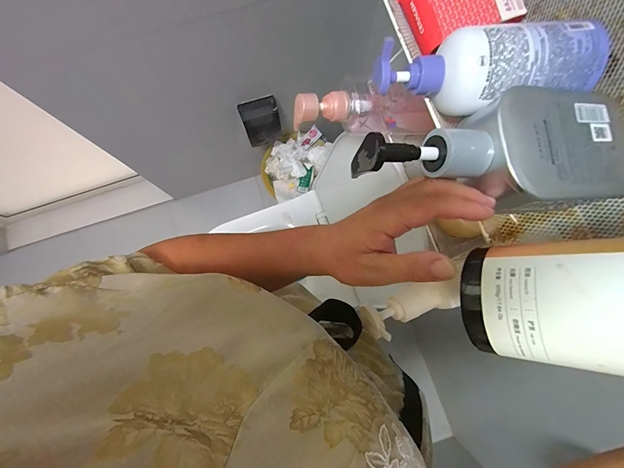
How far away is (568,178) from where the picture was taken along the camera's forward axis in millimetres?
222

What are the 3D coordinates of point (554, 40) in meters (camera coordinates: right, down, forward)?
(0.186, -0.148, 0.230)

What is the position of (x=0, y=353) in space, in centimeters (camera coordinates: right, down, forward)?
(-16.8, 6.5, 16.2)

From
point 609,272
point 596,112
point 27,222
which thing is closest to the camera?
point 609,272

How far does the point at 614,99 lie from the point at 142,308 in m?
0.418

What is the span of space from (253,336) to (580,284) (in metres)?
0.200

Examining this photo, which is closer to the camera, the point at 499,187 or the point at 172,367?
the point at 172,367

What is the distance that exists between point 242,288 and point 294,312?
48 millimetres

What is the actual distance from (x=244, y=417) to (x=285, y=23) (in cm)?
84.2

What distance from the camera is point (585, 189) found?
0.736 ft

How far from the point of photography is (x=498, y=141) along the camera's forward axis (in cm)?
21.6

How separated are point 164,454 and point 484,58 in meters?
0.326

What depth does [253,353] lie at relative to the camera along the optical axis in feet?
0.715

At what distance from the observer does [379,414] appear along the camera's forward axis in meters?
0.224

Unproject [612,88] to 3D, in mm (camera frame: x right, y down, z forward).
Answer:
(256, -124, 255)

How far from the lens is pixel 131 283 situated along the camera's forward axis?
0.742 ft

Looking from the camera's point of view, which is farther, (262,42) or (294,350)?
(262,42)

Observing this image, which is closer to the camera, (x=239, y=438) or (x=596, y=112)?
(x=239, y=438)

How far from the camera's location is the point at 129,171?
1.345m

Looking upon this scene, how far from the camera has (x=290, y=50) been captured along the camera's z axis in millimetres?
828

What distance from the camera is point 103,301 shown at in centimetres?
21.3

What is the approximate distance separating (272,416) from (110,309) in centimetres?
13.4

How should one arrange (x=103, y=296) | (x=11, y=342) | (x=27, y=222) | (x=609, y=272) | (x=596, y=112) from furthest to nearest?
(x=27, y=222)
(x=596, y=112)
(x=103, y=296)
(x=11, y=342)
(x=609, y=272)
